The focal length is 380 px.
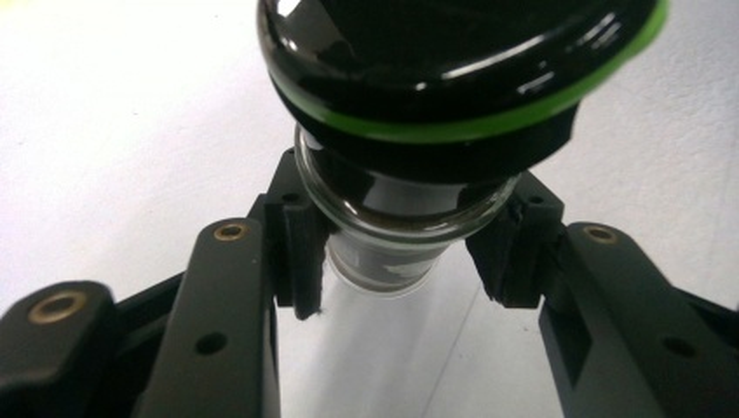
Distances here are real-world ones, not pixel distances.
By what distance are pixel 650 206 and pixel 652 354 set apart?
173 millimetres

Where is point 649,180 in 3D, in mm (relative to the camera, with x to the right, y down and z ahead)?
(142, -15, 191)

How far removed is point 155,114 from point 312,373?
0.504 feet

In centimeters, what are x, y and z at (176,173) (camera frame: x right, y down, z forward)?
(-9.5, -1.8, 18.6)

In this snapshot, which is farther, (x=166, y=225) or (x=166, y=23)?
(x=166, y=23)

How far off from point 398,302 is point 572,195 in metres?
0.102

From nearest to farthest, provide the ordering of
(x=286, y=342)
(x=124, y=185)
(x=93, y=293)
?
(x=93, y=293) < (x=286, y=342) < (x=124, y=185)

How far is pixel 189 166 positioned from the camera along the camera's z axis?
0.614 ft

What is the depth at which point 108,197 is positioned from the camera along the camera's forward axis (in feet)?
0.589

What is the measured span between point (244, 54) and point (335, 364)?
0.173m

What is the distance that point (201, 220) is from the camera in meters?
0.177

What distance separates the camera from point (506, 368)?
0.513 ft

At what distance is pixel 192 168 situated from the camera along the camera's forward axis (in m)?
0.187

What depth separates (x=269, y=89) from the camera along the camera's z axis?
206mm

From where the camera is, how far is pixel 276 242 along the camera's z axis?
0.083 meters

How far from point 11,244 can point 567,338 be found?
223 mm

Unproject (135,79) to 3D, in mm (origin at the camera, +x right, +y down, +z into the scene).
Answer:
(-128, -71, 206)

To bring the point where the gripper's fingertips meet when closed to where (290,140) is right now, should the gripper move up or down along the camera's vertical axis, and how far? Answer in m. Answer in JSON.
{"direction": "up", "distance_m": 0.031}

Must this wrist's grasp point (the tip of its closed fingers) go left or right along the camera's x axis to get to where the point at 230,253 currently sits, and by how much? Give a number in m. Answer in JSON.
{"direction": "left", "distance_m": 0.030}

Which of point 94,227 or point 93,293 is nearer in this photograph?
point 93,293

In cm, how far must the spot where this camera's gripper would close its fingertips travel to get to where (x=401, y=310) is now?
7.5

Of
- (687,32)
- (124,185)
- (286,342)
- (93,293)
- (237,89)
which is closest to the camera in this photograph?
(93,293)

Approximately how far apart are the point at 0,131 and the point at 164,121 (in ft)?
0.265

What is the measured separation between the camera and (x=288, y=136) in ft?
0.640

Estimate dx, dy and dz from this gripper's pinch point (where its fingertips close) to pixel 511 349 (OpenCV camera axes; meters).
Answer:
(0.055, 0.064, 0.051)

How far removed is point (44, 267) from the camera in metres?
0.167

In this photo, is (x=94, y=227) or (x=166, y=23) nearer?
(x=94, y=227)
